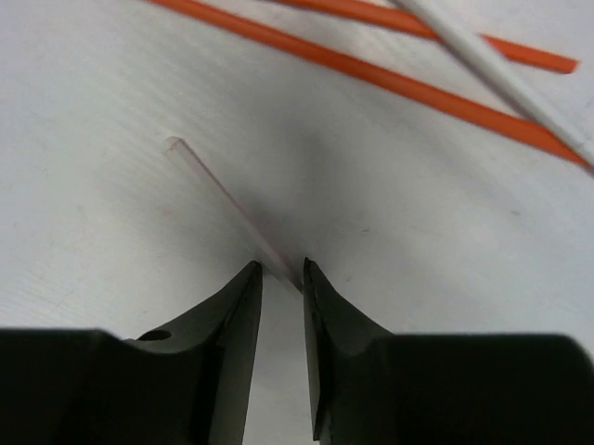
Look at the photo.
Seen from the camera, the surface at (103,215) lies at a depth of 0.14 meters.
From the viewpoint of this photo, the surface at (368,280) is 0.15 meters away.
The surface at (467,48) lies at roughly 0.11 meters from the camera.
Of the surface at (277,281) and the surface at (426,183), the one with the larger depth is the surface at (277,281).
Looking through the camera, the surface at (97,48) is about 0.11 meters away.
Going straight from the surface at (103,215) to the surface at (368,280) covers 0.11 meters.
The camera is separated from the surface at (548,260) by 0.14 meters.
